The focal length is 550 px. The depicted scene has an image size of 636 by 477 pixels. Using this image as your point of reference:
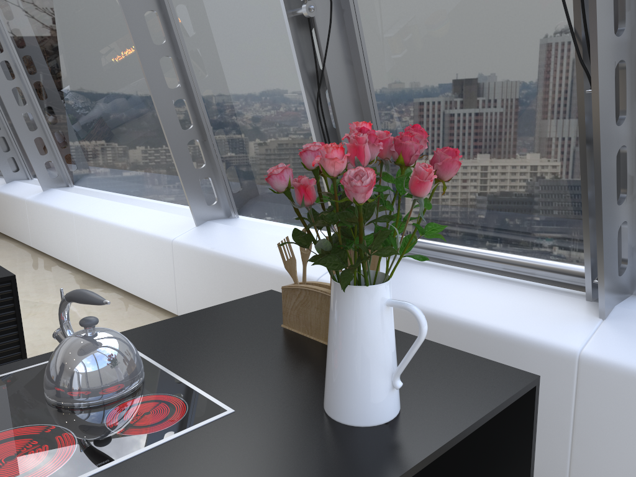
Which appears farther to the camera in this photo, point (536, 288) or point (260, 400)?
point (536, 288)

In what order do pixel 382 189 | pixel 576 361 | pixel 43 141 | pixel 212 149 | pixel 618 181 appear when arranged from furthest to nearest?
pixel 43 141 > pixel 212 149 > pixel 618 181 > pixel 576 361 > pixel 382 189

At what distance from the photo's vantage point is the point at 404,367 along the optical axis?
1.09 m

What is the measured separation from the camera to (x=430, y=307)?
242cm

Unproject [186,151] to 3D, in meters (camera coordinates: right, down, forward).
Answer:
(-0.95, -0.63, 3.98)

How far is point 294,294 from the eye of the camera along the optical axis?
62.4 inches

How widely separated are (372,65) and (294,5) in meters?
0.47

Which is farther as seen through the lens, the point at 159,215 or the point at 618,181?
the point at 159,215

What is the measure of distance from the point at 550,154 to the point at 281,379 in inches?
61.6

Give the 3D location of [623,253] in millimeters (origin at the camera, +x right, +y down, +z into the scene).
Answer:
(1193, 57, 2147)

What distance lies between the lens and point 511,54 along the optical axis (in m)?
2.19

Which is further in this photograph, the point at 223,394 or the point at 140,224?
the point at 140,224

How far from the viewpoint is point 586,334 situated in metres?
2.02

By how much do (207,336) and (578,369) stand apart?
4.28ft

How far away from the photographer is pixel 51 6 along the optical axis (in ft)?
16.3

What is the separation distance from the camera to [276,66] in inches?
126

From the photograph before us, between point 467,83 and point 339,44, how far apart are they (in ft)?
2.20

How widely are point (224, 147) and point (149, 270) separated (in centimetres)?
118

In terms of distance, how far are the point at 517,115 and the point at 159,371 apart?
1.74 metres

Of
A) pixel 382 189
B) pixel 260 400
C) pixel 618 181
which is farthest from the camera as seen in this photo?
pixel 618 181

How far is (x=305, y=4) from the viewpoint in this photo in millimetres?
2460

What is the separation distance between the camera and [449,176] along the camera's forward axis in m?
1.04

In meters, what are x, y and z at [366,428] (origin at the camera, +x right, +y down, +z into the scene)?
(0.10, 0.38, 1.09)
